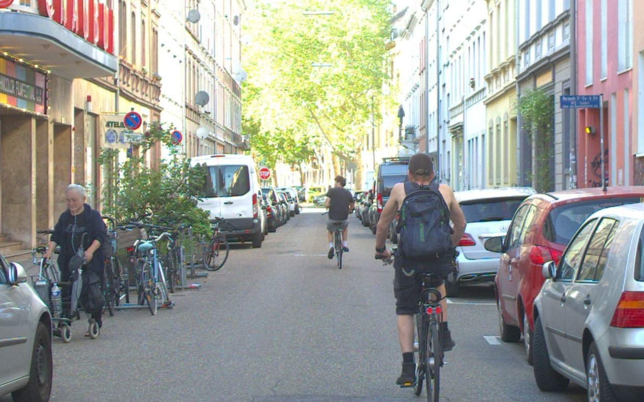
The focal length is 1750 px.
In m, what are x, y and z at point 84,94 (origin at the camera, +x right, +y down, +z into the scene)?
(-5.62, -2.52, 41.47)

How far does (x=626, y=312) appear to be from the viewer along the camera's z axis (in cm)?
1046

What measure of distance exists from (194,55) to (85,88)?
106 ft

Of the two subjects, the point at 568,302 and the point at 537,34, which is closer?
the point at 568,302

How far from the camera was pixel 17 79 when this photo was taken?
33017mm

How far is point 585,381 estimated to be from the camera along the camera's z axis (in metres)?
11.8

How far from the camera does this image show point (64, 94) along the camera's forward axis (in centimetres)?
3834

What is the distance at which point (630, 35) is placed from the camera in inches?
1341

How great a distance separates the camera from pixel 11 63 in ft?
107

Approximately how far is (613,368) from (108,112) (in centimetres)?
3732

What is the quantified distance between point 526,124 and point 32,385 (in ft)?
140

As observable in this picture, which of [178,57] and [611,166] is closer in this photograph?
[611,166]

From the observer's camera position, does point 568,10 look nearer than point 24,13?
No

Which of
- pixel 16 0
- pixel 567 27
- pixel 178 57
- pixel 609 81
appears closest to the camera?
pixel 16 0

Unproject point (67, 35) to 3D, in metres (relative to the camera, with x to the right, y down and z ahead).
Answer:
(-4.61, -2.98, 31.73)

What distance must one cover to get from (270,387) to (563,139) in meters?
31.2

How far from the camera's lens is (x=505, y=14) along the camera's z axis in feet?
200

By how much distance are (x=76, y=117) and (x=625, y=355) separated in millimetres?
30915

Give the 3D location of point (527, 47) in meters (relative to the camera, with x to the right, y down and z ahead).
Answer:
(6.27, -4.63, 53.17)

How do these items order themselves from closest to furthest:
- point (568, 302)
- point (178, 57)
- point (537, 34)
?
point (568, 302)
point (537, 34)
point (178, 57)

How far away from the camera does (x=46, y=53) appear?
34201 mm

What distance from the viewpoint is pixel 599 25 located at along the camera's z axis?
1496 inches

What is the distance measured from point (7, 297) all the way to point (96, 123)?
3434 cm
